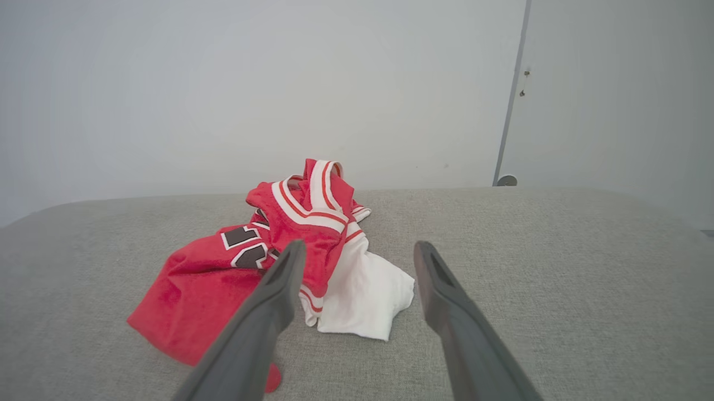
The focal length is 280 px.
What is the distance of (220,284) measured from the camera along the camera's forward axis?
7.70 inches

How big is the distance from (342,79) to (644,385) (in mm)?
516

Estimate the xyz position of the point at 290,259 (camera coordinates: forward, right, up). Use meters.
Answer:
(0.095, -0.022, -0.021)

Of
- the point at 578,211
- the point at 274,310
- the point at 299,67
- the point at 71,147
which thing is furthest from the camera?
the point at 71,147

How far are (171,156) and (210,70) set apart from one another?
229 millimetres

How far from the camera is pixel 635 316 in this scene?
0.631 feet

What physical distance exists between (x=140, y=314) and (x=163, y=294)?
20 mm

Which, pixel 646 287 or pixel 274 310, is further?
pixel 646 287

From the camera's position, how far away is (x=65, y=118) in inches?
23.62

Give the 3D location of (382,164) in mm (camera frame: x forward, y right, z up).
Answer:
(569, 57, 73)

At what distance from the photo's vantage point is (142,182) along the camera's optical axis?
66.5cm

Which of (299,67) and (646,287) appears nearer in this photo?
(646,287)

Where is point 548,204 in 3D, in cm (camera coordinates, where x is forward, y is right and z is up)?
(32.1, 22.7, -0.5)

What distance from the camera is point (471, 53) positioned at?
457mm

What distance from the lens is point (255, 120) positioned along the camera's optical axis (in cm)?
55.4

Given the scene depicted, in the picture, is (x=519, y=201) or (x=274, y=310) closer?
(x=274, y=310)

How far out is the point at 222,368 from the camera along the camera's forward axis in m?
0.06

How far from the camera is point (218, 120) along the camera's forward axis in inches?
22.15

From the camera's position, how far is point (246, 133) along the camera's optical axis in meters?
0.57

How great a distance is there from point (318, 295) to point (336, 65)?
42.4 cm

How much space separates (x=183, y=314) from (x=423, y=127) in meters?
0.47

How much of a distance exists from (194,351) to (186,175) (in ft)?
1.87

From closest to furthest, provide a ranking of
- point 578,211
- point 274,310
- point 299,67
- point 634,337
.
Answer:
point 274,310, point 634,337, point 578,211, point 299,67
